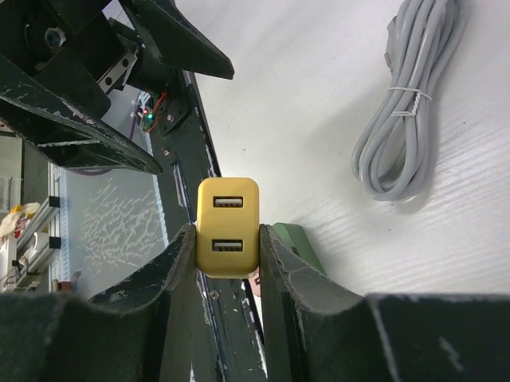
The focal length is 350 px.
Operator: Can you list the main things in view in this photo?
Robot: Bundled grey cable, yellow slotted block, green object, black gripper fingers
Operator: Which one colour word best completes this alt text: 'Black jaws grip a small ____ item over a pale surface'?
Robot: Yellow
Operator: Measure the width of the item @ column 228, row 227 from the image. (in inches)
Robot: 1.0 in
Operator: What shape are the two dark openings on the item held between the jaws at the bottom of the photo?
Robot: Narrow rectangles
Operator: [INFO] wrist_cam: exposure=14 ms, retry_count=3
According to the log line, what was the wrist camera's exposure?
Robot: The wrist camera's exposure was 14 ms.
